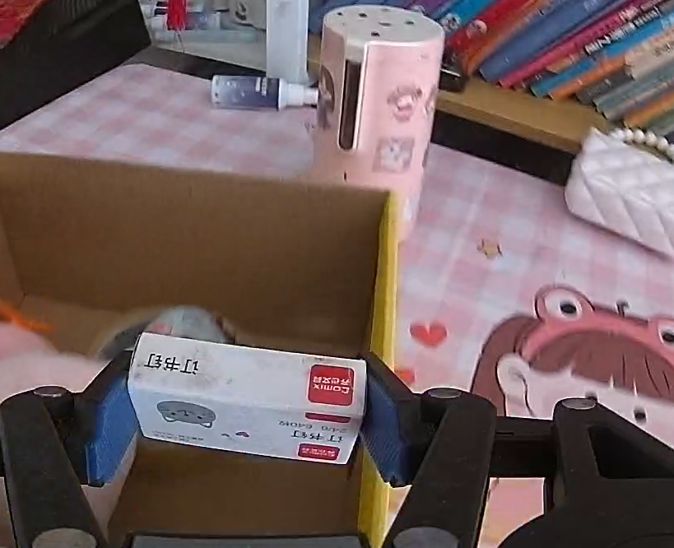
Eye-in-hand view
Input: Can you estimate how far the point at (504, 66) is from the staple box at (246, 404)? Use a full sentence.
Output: Measured point to point, the staple box at (246, 404) and the point at (504, 66) are 22.2 inches apart.
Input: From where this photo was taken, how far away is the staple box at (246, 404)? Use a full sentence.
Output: The depth of the staple box at (246, 404) is 4.7 inches.
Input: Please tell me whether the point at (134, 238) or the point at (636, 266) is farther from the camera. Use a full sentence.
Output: Out of the point at (134, 238) and the point at (636, 266), the one further from the camera is the point at (636, 266).
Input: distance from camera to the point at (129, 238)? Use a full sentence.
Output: The point at (129, 238) has a depth from the camera of 13.3 inches.
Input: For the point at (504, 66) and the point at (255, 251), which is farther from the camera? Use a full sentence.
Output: Between the point at (504, 66) and the point at (255, 251), the object deeper in the scene is the point at (504, 66).
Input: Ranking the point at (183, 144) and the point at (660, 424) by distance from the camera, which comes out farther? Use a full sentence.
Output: Looking at the point at (183, 144) and the point at (660, 424), the one further back is the point at (183, 144).
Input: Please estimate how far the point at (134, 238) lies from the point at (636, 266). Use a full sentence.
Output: The straight-line distance between the point at (134, 238) and the point at (636, 266) is 15.3 inches.
